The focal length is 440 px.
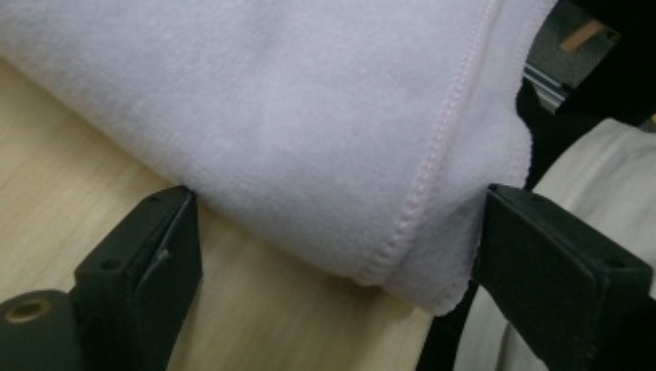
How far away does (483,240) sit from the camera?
9.8 cm

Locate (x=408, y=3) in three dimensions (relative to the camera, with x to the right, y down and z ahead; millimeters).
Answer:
(20, -45, 109)

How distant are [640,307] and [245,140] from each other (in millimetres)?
72

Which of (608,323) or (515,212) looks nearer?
(608,323)

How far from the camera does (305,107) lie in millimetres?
94

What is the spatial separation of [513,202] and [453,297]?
2.5cm

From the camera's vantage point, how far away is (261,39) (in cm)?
9.8

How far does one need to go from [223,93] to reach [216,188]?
2.1 cm

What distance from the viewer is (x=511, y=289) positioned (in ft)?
0.284

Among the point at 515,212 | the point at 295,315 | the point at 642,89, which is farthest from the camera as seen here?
the point at 642,89

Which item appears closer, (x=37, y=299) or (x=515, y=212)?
(x=37, y=299)

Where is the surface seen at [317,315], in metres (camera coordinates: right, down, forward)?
(-0.003, 0.033, 0.110)

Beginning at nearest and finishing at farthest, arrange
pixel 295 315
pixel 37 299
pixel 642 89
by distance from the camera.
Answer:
pixel 37 299, pixel 295 315, pixel 642 89

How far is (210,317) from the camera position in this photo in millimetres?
98

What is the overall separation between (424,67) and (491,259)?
0.045 metres

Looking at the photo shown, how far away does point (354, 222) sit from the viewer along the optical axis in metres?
0.091

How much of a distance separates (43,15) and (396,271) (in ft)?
0.299

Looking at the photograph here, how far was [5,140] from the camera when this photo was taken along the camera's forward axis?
9.8 centimetres

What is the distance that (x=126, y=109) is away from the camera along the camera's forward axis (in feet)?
0.292

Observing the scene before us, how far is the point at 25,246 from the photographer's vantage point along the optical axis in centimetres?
9.1

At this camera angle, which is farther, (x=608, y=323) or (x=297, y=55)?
(x=297, y=55)

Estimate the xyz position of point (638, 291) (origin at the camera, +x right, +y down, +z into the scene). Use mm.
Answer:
(44, 15, 65)

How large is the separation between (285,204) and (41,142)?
0.063 meters
